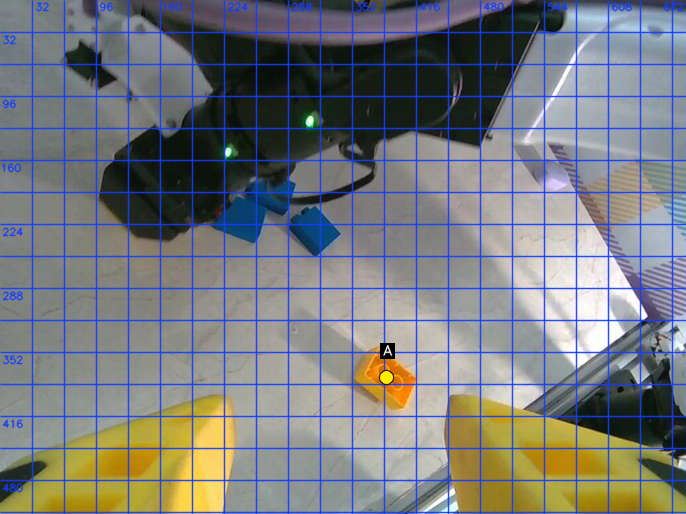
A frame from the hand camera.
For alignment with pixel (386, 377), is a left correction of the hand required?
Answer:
No.
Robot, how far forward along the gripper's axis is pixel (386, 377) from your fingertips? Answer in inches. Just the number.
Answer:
8.5
